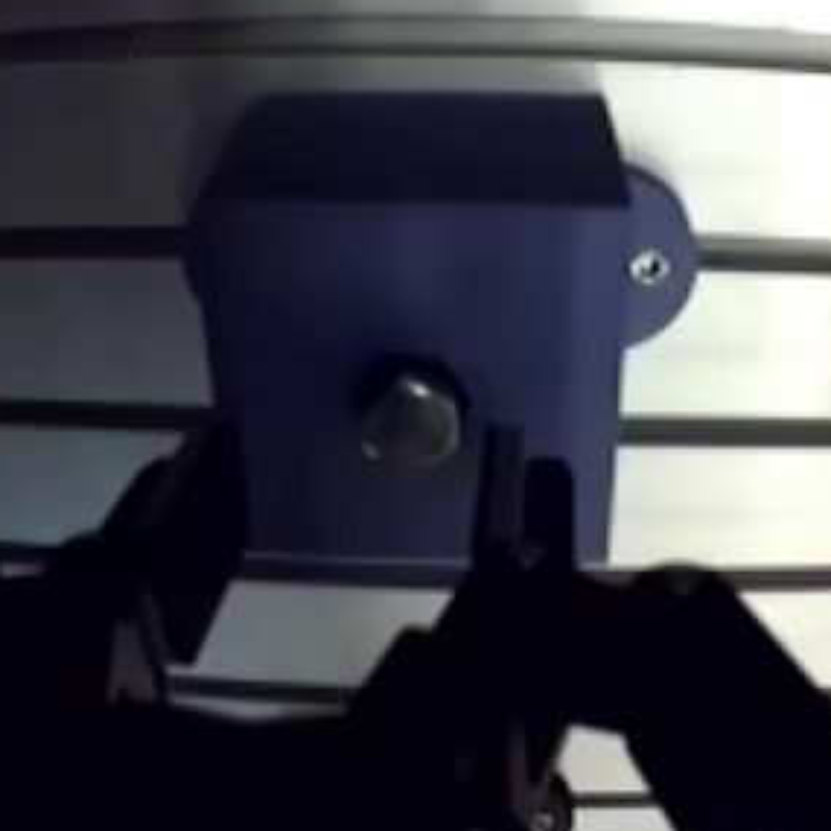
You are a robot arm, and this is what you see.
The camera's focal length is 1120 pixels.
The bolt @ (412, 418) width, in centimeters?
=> 1.7 centimetres
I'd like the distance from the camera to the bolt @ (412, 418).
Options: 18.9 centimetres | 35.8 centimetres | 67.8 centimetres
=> 18.9 centimetres
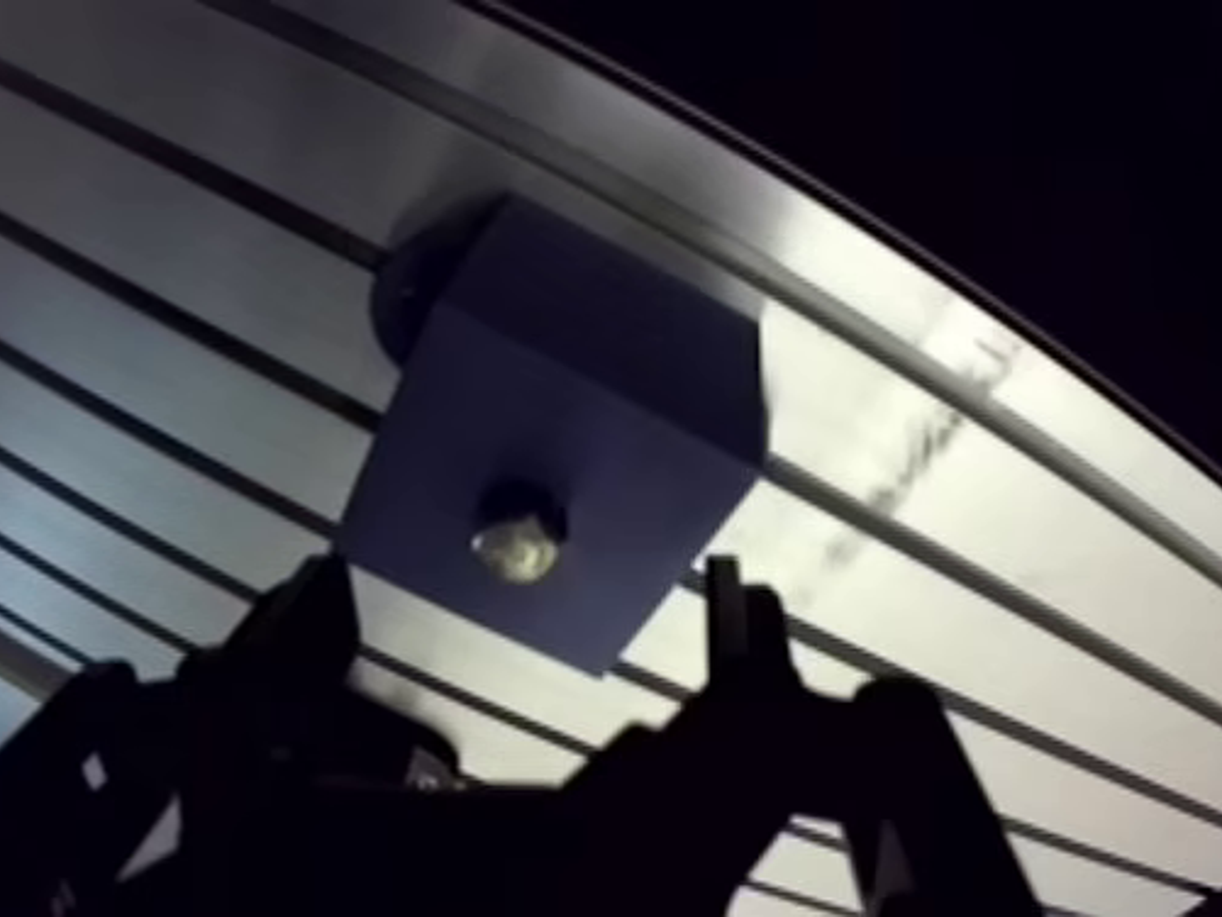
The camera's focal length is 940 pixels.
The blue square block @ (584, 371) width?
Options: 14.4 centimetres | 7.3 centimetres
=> 7.3 centimetres
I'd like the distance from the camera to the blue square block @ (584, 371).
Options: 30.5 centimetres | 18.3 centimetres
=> 18.3 centimetres
